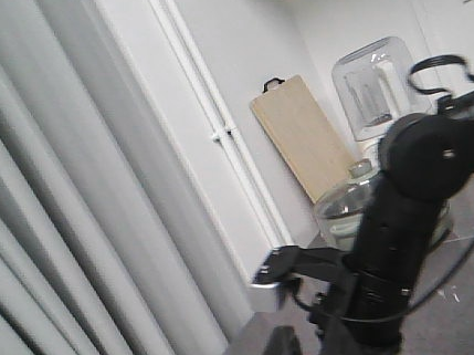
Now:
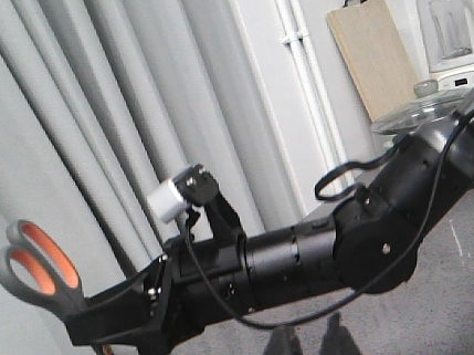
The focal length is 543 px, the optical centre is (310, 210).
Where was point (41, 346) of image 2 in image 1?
out of view
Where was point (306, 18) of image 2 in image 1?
[231, 110]
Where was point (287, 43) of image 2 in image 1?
[217, 139]
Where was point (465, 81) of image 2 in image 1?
hidden
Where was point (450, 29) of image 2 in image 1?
[368, 99]
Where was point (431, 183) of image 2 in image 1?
moved
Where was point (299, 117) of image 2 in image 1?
[240, 209]
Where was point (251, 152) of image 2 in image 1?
[198, 255]
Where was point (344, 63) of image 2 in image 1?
[273, 146]
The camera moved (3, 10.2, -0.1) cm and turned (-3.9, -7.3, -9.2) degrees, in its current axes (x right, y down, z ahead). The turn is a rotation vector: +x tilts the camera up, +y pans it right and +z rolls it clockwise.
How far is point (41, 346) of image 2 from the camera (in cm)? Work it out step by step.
Match in image 1: out of view, so can't triangulate
Depth ~ 69.4 cm
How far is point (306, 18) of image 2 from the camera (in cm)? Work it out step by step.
Match in image 1: (231, 110)
Lens distortion: small
Without the rotation = (231, 110) rotated by (3.9, 7.3, 9.2) degrees = (320, 66)
Parallax in y = 66 - 18 = 48 px
Pixels from centre = 66 - 210 = -144 px
Depth = (focal length * move down - pixels from centre * move ahead) / parallax = (543 * 10.2 - (-144) * (-0.1)) / 48 = (5538.6 - 14.4) / 48 = 5524.2 / 48 = 115.1 cm
